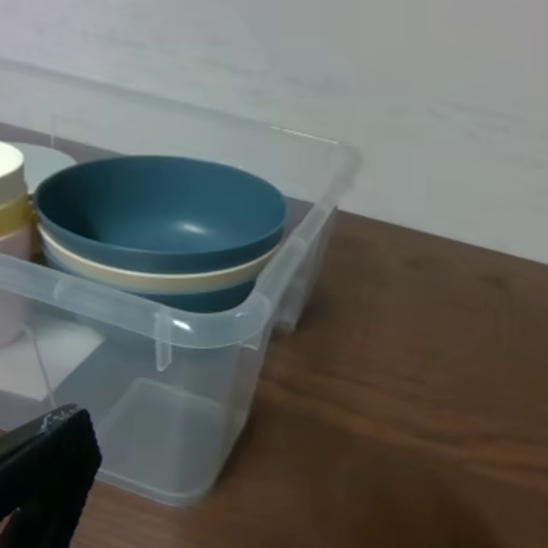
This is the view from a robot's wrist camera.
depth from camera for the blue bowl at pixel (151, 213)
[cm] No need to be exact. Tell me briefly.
Somewhere near 41 cm.
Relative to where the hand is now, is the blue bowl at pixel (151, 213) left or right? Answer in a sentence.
For the blue bowl at pixel (151, 213), it's left.
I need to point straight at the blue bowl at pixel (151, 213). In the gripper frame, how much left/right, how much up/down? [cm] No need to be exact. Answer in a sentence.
Shift 15 cm left and 5 cm down.
